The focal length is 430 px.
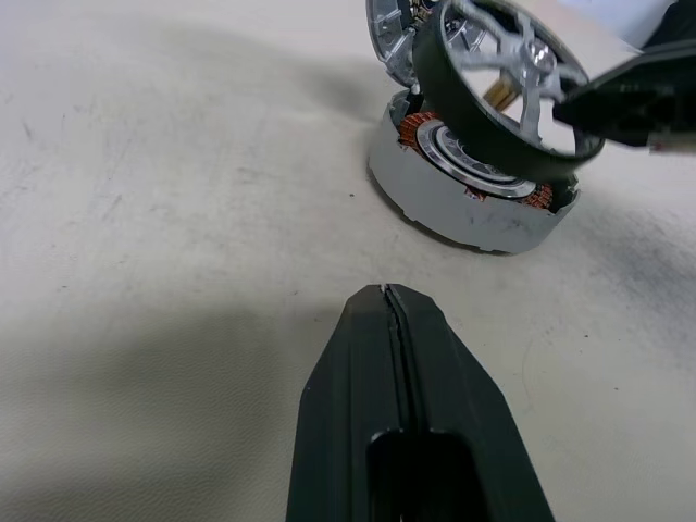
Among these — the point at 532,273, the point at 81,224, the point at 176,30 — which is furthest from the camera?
the point at 176,30

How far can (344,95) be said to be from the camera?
0.777 feet

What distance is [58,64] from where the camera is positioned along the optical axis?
0.595 feet

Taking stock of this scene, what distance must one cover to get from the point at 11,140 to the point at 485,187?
173mm

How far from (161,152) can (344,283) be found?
0.087 metres

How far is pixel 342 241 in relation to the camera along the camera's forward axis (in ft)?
0.519

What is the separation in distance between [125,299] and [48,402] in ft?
0.104

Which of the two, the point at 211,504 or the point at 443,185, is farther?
the point at 443,185

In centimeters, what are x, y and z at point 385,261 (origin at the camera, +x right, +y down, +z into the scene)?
(1.3, 0.0, 15.8)

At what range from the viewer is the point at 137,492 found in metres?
0.088

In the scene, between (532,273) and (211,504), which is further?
(532,273)

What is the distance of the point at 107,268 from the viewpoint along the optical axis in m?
0.122

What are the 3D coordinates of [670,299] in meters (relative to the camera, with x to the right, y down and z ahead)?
(0.151, 0.018, 0.199)

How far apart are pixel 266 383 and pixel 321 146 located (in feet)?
0.397

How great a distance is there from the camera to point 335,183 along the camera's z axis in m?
0.181

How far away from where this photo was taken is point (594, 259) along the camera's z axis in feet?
0.669

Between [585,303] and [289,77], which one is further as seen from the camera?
[289,77]

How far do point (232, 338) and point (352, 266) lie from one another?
51 mm

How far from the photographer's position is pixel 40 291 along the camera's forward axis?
0.367 feet

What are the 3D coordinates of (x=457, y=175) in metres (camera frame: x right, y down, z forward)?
(0.043, -0.035, 0.171)

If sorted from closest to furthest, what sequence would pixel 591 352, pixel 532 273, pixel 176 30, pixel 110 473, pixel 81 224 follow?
pixel 110 473 → pixel 81 224 → pixel 591 352 → pixel 532 273 → pixel 176 30

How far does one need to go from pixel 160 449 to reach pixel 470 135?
0.427ft

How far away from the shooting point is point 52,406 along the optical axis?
0.095 metres
